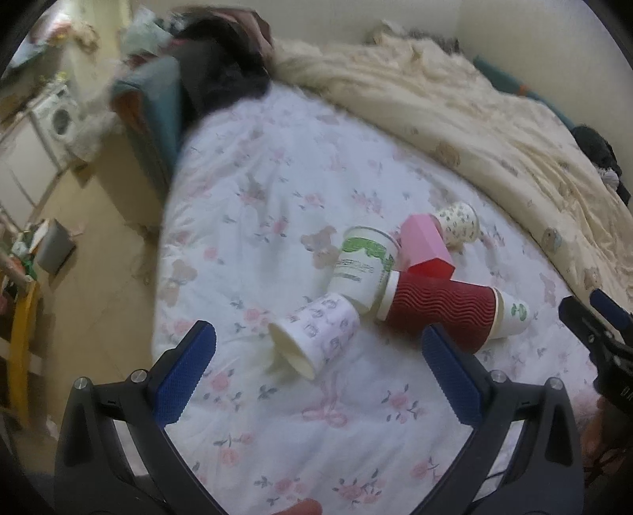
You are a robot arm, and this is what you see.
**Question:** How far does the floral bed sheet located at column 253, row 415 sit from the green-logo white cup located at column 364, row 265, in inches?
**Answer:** roughly 7.7 inches

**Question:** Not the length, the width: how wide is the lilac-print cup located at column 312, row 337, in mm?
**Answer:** I'd put it at 56 millimetres.

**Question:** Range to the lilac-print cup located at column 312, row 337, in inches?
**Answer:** Estimated at 7.8 inches.

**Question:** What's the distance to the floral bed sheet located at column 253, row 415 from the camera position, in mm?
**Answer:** Its depth is about 201 millimetres.

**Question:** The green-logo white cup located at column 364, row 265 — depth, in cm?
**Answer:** It's roughly 25.0 centimetres from the lens.

